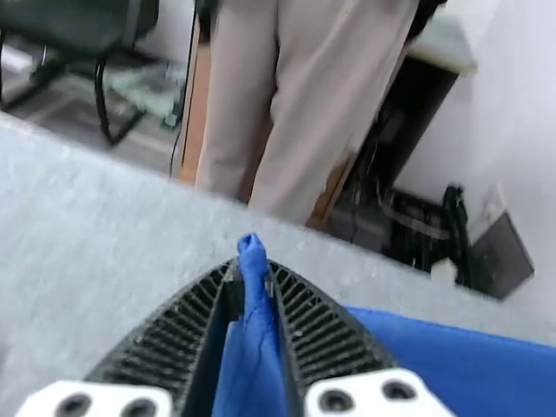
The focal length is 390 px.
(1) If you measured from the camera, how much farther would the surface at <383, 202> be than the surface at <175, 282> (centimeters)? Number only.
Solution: 121.0
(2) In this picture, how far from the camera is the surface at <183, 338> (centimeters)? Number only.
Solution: 9.2
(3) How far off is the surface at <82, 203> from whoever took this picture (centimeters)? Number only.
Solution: 40.8
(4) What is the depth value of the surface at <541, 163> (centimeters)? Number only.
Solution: 99.2
